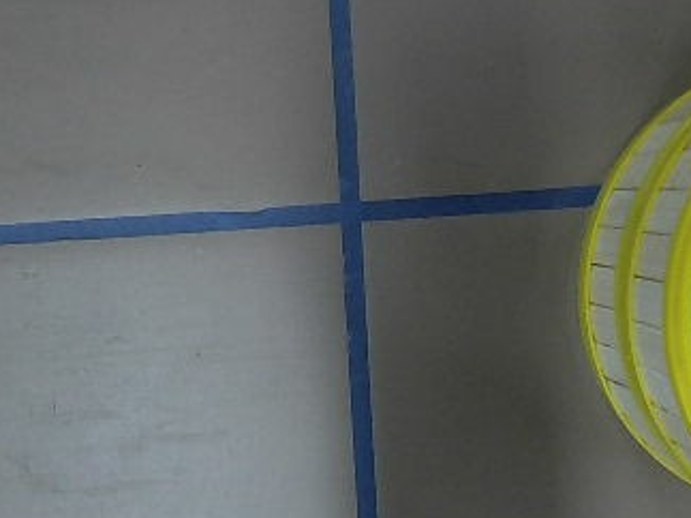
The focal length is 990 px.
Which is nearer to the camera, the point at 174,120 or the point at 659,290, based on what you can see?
the point at 659,290

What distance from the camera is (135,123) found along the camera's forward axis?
0.47 m

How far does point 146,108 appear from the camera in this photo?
0.47 meters

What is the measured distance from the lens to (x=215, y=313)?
1.579ft

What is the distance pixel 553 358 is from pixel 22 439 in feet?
0.87

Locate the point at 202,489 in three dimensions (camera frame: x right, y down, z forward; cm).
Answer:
(-7.2, 11.5, 48.7)

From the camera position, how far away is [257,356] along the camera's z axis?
483mm

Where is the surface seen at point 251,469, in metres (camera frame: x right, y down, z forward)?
(-0.047, 0.105, 0.487)

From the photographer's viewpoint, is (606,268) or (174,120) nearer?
(606,268)

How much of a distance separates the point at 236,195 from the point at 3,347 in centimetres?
13.7

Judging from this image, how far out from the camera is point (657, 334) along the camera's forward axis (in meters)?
0.38

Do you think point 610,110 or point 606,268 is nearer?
point 606,268

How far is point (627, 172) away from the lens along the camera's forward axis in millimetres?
460

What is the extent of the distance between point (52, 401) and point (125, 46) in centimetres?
17.7

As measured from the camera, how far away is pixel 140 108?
1.554 ft

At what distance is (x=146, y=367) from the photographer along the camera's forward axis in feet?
1.58

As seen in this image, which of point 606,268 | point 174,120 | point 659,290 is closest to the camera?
point 659,290

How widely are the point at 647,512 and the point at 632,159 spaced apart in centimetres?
17.6

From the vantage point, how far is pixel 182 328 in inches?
18.95

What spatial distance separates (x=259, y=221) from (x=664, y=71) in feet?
0.67

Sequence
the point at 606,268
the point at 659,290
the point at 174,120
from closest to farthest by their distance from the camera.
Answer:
1. the point at 659,290
2. the point at 606,268
3. the point at 174,120

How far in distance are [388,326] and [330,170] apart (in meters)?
0.08

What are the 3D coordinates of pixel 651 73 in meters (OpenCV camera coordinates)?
(0.145, -0.088, 0.481)
